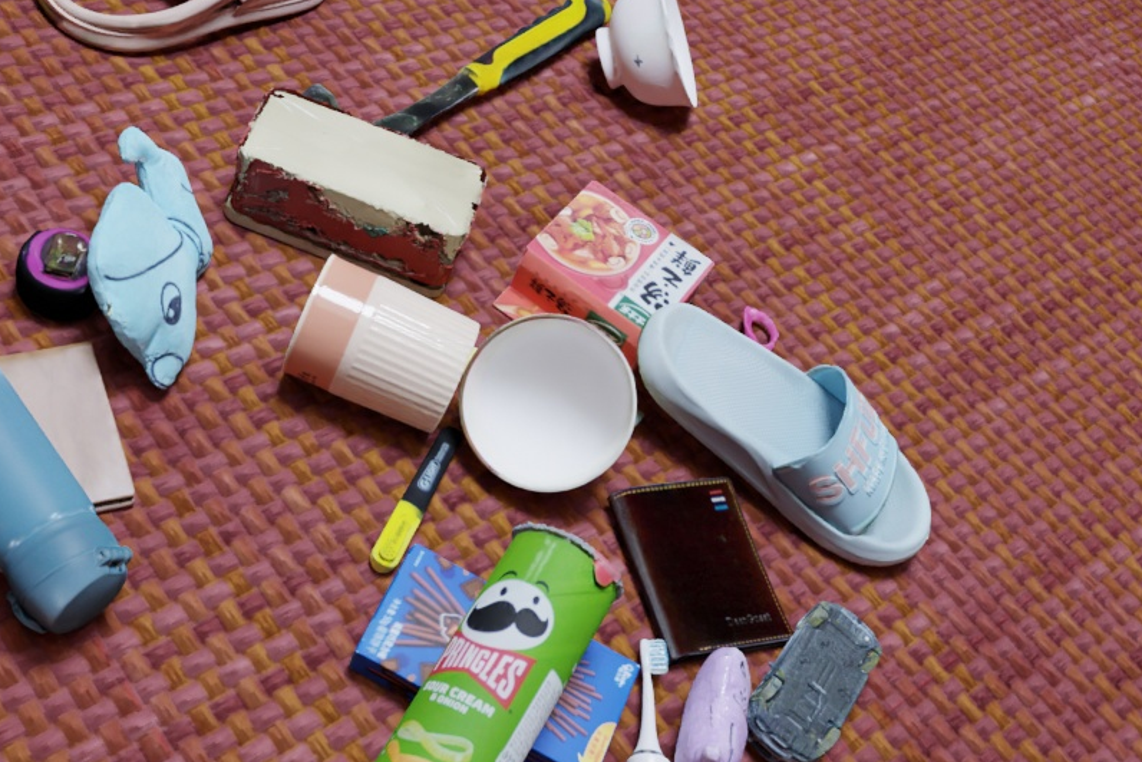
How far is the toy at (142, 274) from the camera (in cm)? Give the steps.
Edges: (127, 128), (165, 389)
Real size ~ 16.6 cm
Size in pixels = sqrt((165 - 127)**2 + (389 - 128)**2) = 264 px
Focal length ~ 1320 px
Distance = focal length * real size / size in pixels = 1320 * 16.6 / 264 = 83.0 cm
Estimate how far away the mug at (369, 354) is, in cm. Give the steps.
Edges: (301, 309), (461, 380)
Real size ~ 11.4 cm
Size in pixels = sqrt((461 - 301)**2 + (380 - 309)**2) = 175 px
Distance = focal length * real size / size in pixels = 1320 * 11.4 / 175 = 86.0 cm
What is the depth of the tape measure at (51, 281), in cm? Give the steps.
Edges: (55, 228), (55, 321)
Real size ~ 5.9 cm
Size in pixels = 321 - 228 = 93 px
Distance = focal length * real size / size in pixels = 1320 * 5.9 / 93 = 83.7 cm
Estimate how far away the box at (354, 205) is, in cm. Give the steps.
Edges: (238, 148), (467, 237)
Real size ~ 17.1 cm
Size in pixels = sqrt((467 - 238)**2 + (237 - 148)**2) = 246 px
Distance = focal length * real size / size in pixels = 1320 * 17.1 / 246 = 91.8 cm
